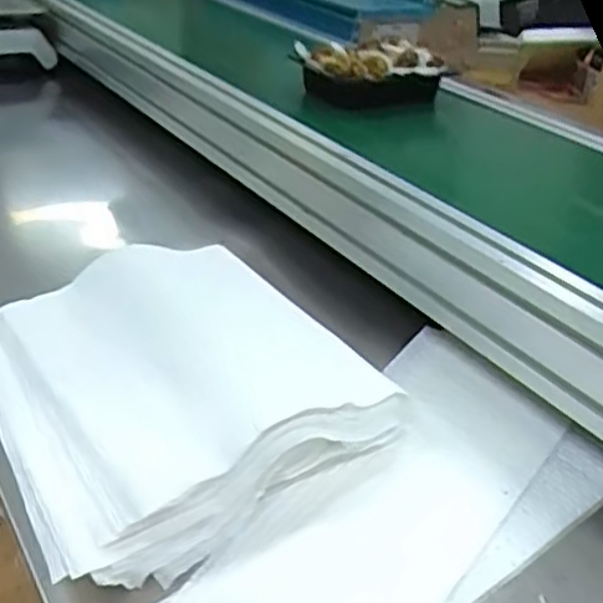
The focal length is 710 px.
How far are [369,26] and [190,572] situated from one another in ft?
3.346

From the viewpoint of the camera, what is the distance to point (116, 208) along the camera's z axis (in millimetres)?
1246

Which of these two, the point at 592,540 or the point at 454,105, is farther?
the point at 454,105

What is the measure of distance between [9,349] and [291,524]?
10.78 inches

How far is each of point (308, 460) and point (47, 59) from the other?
1033mm

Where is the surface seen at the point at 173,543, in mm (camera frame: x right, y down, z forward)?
(-74, 140, 408)

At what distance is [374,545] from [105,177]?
92.7cm

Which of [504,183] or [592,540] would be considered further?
[504,183]

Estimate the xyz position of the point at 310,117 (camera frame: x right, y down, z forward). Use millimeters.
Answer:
(11, -227, 868)

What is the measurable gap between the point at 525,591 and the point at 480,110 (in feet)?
2.289

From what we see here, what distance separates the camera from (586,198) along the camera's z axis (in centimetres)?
109.2

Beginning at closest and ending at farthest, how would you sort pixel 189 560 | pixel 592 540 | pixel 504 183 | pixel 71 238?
pixel 189 560 < pixel 592 540 < pixel 504 183 < pixel 71 238

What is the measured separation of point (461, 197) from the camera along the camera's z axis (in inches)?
40.32

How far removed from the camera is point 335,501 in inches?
18.19

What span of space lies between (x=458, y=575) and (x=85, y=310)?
0.361 meters

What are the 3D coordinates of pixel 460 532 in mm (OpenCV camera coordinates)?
(102, 148, 451)

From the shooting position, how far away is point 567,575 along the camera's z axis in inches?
17.27

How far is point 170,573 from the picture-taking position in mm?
409

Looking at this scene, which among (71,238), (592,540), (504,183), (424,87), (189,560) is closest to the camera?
(189,560)

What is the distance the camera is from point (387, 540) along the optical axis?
43.7cm

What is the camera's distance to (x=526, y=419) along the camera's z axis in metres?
0.551

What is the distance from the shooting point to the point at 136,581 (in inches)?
15.65

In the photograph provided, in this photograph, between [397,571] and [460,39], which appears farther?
[460,39]
